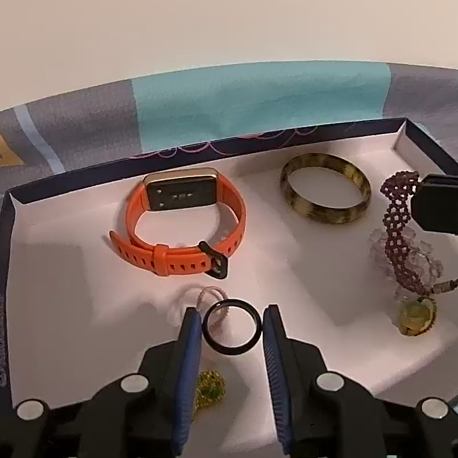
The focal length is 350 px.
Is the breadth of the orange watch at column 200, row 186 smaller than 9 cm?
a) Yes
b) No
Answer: a)
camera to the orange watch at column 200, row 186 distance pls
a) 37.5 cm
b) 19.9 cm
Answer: b)
